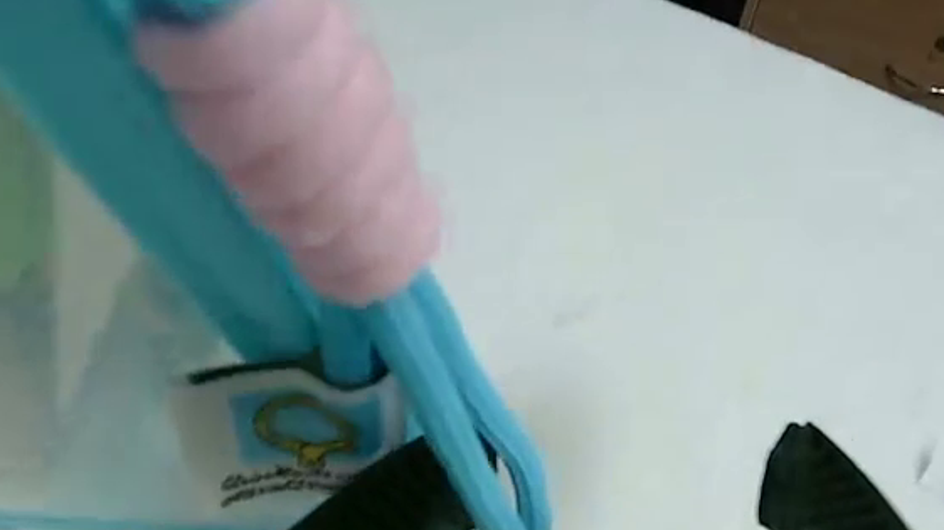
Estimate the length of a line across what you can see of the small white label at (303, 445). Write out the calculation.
Physical size ≈ 3.6 cm
Endpoints: (182, 445), (399, 445)
Size in the image = 399 − 182 = 217 px
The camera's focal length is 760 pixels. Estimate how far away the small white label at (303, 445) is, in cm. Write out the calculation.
Depth = focal length × physical size / size in the image = 760 × 3.6 / 217 = 12.6 cm
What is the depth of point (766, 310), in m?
0.237
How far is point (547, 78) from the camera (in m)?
0.297
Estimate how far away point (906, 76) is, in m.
0.875
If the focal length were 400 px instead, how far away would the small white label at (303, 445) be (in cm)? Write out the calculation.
Depth = focal length × physical size / size in the image = 400 × 3.6 / 217 = 6.6 cm
